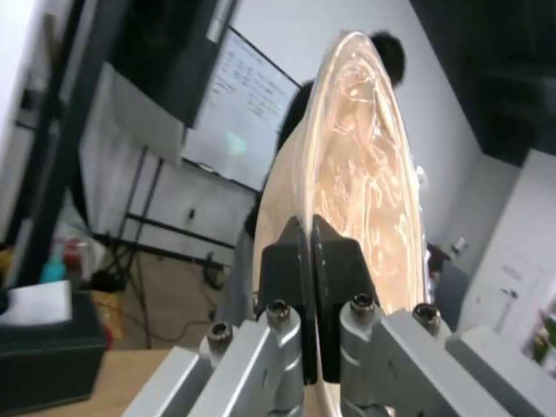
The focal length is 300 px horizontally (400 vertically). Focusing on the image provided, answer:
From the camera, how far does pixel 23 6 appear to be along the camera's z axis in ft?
1.289

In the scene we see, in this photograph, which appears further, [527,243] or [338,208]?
[527,243]

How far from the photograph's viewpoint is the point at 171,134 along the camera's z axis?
1565 mm

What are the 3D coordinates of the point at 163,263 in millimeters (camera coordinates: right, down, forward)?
(-1066, 388, 2821)

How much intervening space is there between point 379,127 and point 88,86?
556 millimetres

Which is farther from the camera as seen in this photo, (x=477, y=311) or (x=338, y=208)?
(x=477, y=311)

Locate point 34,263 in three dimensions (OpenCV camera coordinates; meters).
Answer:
(-0.480, 0.081, 0.596)

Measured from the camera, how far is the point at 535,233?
428.2 cm

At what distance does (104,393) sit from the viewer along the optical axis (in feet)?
1.734

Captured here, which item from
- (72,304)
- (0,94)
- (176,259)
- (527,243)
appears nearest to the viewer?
(0,94)

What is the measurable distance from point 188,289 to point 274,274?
2758 mm

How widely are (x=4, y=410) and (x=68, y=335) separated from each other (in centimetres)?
10.1

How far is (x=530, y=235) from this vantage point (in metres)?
4.312

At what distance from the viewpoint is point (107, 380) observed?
0.550 m

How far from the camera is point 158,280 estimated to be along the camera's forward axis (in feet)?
8.392

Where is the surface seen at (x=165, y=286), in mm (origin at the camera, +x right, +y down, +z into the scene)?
(-945, 493, 2553)

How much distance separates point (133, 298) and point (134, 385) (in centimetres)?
180.0

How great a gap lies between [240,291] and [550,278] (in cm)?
478.6

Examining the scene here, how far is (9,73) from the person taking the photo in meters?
0.408

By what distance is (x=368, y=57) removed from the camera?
0.212 m

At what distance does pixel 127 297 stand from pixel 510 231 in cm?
508.9

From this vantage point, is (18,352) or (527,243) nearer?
(18,352)

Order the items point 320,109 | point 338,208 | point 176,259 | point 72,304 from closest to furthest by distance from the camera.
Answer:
1. point 320,109
2. point 338,208
3. point 72,304
4. point 176,259
